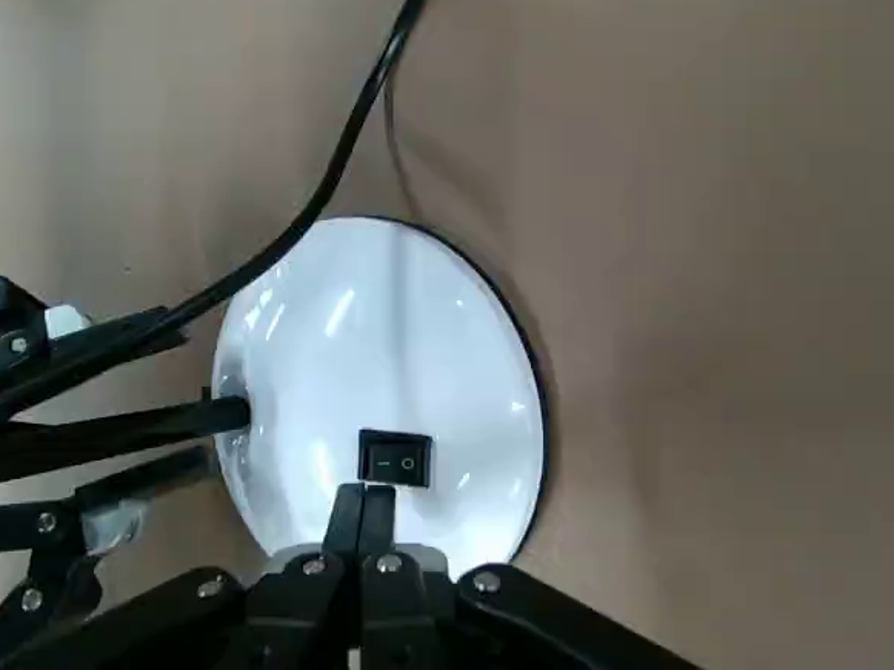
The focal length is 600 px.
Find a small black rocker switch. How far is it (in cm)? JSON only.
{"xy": [396, 461], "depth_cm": 17.3}
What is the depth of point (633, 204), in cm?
15.5
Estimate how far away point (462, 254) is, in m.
0.186
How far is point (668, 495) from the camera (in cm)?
15.3
